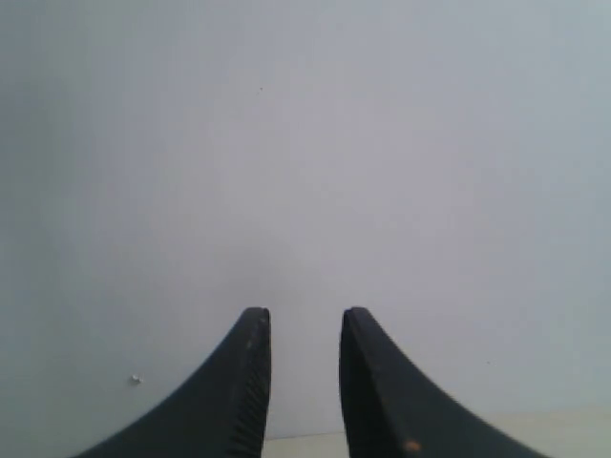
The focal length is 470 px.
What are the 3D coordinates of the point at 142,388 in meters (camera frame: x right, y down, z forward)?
(-0.256, 0.284, 0.757)

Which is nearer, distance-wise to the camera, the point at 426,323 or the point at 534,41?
the point at 534,41

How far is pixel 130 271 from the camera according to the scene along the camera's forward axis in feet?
2.364

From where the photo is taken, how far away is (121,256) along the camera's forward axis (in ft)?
2.353

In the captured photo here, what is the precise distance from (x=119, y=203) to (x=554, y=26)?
627 mm

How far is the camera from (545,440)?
60.4 cm

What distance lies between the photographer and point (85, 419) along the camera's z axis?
2.559ft

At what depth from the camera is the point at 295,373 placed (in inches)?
27.84

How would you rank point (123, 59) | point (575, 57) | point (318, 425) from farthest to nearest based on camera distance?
point (318, 425)
point (123, 59)
point (575, 57)

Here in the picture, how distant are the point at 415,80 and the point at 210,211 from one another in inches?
13.18

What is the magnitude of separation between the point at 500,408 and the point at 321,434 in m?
0.264

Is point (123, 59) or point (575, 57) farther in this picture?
point (123, 59)

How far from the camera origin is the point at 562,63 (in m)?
0.582

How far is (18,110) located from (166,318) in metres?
0.376

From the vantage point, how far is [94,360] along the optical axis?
76.0 centimetres

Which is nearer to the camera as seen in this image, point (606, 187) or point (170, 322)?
point (606, 187)

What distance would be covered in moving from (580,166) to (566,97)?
0.088 m

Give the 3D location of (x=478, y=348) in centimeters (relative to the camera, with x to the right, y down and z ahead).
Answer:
(24.4, 19.1, 65.9)

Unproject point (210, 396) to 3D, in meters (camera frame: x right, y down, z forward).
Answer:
(-0.015, 0.030, 0.077)

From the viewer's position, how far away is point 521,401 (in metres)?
0.664

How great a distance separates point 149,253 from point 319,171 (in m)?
0.286

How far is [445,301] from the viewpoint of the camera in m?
0.653

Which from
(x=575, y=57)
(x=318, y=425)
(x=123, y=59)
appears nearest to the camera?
(x=575, y=57)
